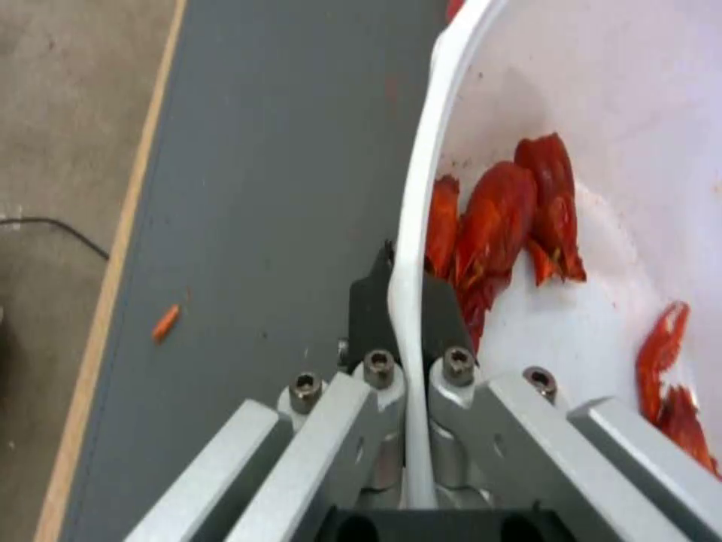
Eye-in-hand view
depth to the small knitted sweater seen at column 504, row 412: Not in the image
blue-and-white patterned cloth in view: Nope
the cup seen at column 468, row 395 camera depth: Not found
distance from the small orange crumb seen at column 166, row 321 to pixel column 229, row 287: 2.6 cm
